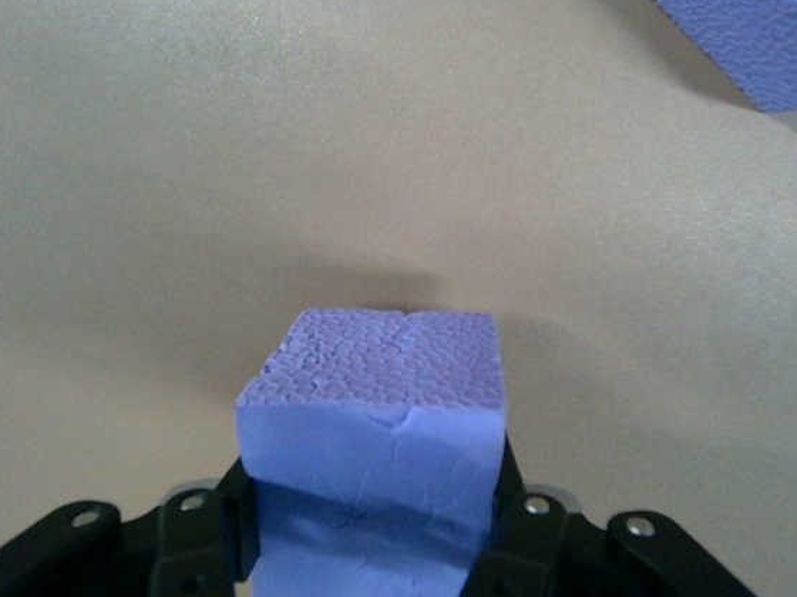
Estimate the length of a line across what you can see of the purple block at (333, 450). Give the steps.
Physical size ≈ 5.7 cm
Opposite edges: (241, 448), (501, 456)
Size in pixels = sqrt((501 - 241)^2 + (456 - 448)^2) = 260 px
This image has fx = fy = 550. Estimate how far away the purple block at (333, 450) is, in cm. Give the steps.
Depth = focal length * physical size / size in pixels = 550 * 5.7 / 260 = 12.1 cm
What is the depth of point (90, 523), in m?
0.104
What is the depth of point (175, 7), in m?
0.196
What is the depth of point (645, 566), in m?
0.095
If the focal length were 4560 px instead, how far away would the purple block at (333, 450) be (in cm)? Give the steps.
Depth = focal length * physical size / size in pixels = 4560 * 5.7 / 260 = 100.0 cm
